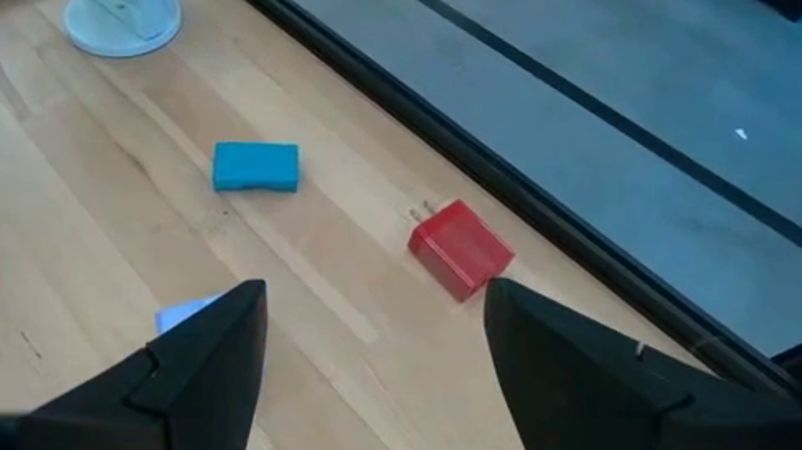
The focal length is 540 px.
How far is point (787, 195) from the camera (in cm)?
159.0
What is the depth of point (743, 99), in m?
1.824
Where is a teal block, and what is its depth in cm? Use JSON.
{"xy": [254, 165], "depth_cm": 39.8}
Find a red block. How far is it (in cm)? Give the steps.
Position in the image: (461, 248)
Endpoints: (433, 274), (485, 224)
Apparent size = sqrt((485 - 433)^2 + (274 - 224)^2) = 72 px
Real size ≈ 5.0 cm
Depth = focal length * real size / apparent size = 540 * 5.0 / 72 = 37.5 cm
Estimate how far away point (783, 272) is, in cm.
143.0
